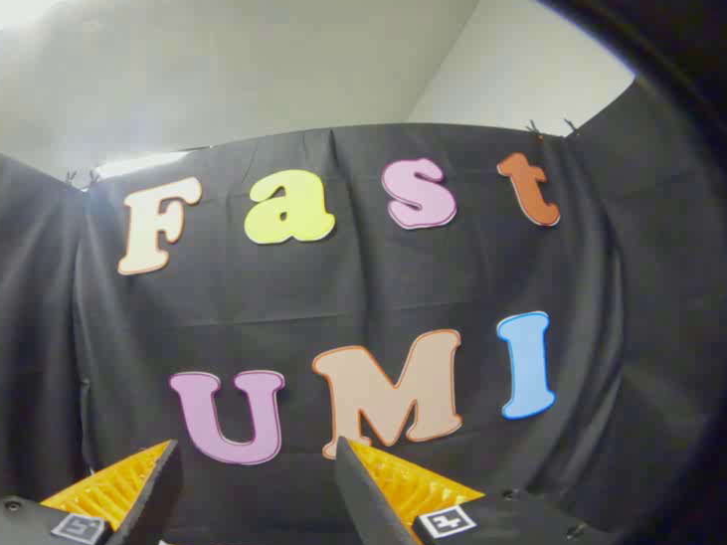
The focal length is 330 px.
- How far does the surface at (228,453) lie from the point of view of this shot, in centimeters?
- Around 65.8 centimeters.
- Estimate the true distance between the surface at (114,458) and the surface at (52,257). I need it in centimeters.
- The distance is about 72.3 centimeters.
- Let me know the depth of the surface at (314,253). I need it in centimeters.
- I'd estimate 79.6 centimeters.
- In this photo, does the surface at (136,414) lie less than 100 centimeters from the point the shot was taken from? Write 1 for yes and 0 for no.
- 1
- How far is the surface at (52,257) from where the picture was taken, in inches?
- Roughly 24.1 inches from the viewpoint.
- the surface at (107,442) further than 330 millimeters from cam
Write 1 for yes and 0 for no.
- 1
